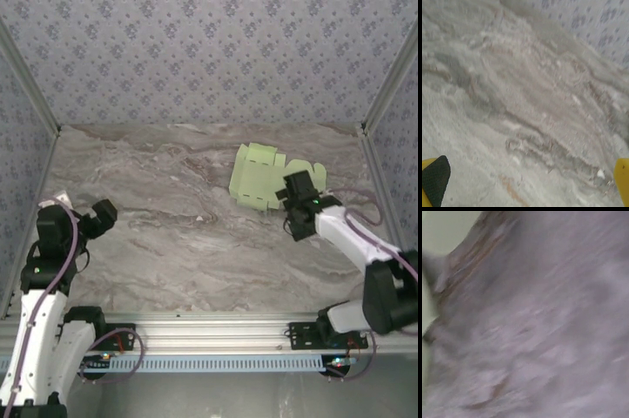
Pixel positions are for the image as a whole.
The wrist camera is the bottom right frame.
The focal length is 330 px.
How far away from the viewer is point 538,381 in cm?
18.0

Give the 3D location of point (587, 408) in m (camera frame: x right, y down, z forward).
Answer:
(0.030, 0.046, 0.176)

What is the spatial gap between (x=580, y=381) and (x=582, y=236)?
0.232ft

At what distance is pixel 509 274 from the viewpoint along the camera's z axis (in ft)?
0.550

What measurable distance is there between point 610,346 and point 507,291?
0.055 meters

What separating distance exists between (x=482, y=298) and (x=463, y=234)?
0.036 metres

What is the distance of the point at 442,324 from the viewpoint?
19.0 cm

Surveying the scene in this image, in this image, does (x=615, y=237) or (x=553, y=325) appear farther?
(x=553, y=325)

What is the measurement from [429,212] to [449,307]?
0.054m

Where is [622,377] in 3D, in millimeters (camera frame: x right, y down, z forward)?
(44, 29, 165)

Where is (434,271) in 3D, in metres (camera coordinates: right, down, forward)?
(-0.051, -0.024, 0.182)

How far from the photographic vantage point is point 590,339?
165 mm

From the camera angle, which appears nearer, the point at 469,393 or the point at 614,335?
the point at 614,335

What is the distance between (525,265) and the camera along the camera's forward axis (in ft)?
0.536

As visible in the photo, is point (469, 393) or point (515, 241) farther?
point (469, 393)

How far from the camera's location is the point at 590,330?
163 mm

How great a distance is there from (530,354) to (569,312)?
0.103 ft

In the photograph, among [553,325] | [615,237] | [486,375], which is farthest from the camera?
[486,375]

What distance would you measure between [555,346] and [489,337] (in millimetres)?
36

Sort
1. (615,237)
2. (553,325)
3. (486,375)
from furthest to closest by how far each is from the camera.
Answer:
(486,375), (553,325), (615,237)

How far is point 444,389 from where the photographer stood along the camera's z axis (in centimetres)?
20.3

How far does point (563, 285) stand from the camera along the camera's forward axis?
0.161 m

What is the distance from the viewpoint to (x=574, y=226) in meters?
0.151
